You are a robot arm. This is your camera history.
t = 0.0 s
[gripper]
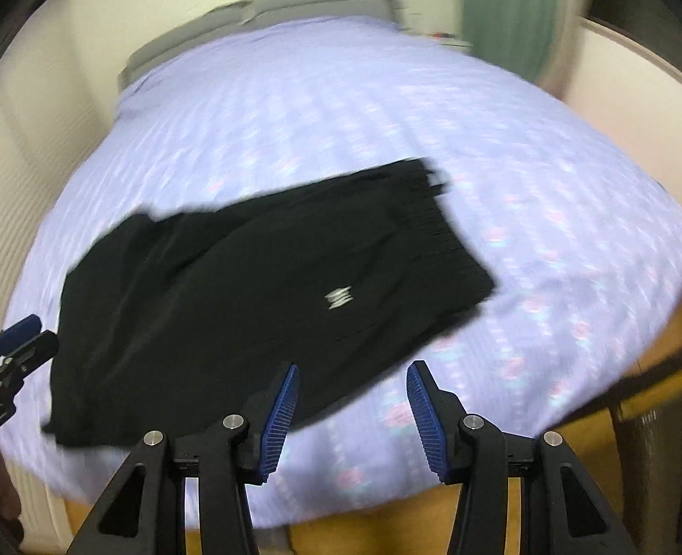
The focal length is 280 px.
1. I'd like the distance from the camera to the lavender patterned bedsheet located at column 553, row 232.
Depth: 25.4cm.
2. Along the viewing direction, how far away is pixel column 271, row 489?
Roughly 16.0cm from the viewpoint.
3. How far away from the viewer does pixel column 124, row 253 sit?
Somewhere near 28.4cm.
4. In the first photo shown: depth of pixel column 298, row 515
The camera is 15.4cm from pixel column 298, row 515.
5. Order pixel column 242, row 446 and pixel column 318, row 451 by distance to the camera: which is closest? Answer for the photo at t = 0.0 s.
I'd say pixel column 242, row 446.
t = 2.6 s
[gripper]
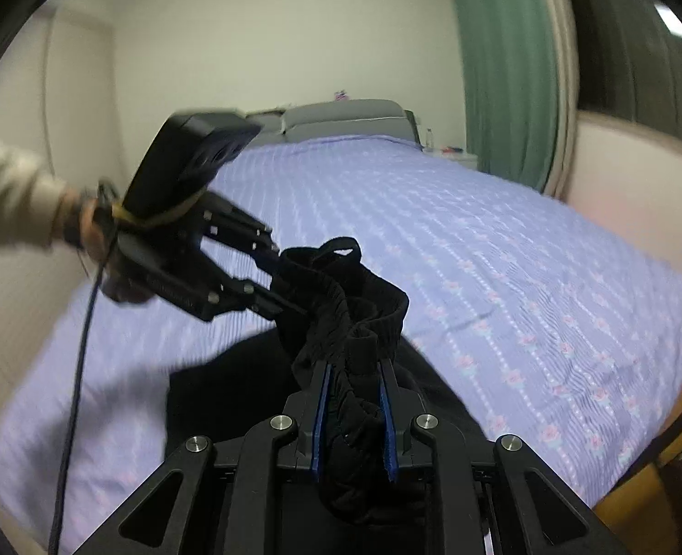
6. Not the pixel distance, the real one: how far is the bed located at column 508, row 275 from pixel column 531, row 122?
That's roughly 155.7cm.
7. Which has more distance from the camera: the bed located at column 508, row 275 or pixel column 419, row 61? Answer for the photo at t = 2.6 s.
Pixel column 419, row 61 is farther.
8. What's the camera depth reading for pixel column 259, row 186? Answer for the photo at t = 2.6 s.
It's 114.6cm away.
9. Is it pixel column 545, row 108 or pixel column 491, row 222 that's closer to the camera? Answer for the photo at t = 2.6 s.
Pixel column 491, row 222 is closest.
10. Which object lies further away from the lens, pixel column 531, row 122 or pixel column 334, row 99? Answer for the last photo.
It's pixel column 334, row 99.
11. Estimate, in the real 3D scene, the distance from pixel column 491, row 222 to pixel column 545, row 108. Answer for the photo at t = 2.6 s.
It comes to 130.5cm.
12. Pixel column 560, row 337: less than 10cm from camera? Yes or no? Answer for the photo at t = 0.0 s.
no
